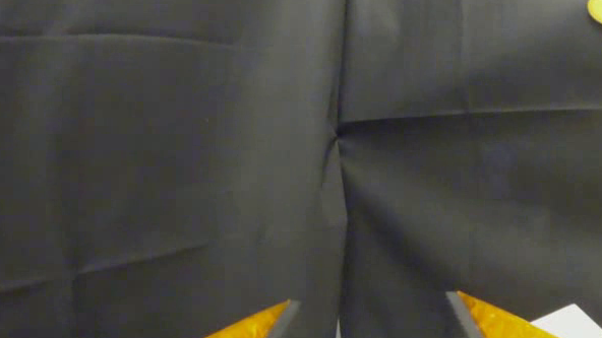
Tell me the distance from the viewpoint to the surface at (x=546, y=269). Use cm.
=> 37.1
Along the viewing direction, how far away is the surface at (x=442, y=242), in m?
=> 0.518
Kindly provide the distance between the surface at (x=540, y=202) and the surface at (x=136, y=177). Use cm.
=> 62.3
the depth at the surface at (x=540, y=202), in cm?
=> 38.6
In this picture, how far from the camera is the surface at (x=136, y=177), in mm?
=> 470
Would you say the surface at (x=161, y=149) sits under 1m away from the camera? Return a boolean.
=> true
